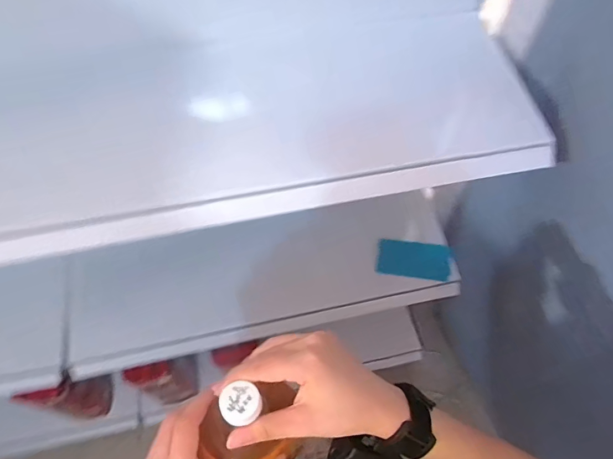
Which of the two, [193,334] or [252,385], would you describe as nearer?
[252,385]

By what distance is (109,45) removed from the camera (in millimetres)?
919

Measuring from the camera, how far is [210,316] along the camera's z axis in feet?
3.30

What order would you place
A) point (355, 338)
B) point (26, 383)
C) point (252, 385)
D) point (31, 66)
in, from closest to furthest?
point (252, 385) → point (31, 66) → point (26, 383) → point (355, 338)

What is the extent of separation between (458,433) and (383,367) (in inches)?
41.64

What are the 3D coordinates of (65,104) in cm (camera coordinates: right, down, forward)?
(-48.2, -24.6, 94.5)

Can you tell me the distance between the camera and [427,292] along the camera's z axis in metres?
1.02

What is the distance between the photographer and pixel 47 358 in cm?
101.6

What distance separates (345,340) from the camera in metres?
1.41

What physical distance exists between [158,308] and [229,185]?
324 mm

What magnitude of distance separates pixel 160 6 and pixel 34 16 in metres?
0.22

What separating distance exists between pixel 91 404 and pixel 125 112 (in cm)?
83.6

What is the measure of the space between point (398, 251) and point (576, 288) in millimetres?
399

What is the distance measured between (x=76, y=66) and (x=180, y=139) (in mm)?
229

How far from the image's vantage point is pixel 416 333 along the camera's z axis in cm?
137.0

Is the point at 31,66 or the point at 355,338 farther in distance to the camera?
the point at 355,338

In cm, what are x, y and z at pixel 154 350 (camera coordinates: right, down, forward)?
(-34.3, 28.1, 100.2)

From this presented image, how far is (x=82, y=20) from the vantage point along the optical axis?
886mm

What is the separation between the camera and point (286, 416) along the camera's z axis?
321mm

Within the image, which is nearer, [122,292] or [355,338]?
[122,292]

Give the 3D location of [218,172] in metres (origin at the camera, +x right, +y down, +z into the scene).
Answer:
(-0.200, -0.127, 1.045)

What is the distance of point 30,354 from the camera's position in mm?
1013

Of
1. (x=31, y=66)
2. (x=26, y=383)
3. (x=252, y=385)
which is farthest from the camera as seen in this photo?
(x=26, y=383)
